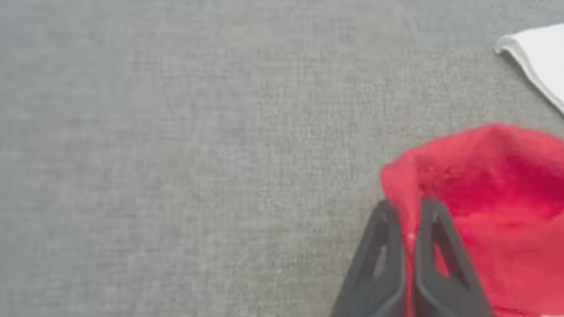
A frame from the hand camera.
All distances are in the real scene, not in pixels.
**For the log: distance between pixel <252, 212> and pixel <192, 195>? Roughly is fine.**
2 centimeters

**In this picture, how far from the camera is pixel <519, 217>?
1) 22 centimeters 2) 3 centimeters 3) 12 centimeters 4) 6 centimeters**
3

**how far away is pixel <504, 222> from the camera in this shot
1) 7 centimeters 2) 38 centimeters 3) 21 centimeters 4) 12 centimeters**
4

